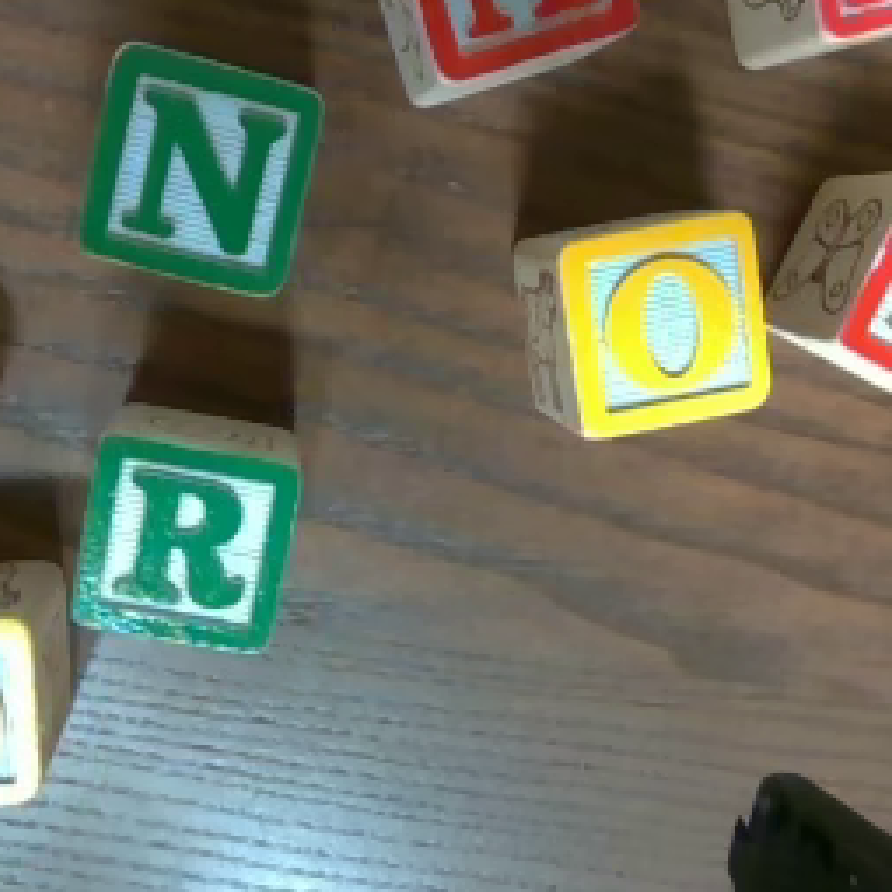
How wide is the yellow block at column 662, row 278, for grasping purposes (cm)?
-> 2.9 cm.
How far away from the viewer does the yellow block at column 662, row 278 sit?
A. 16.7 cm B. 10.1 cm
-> A
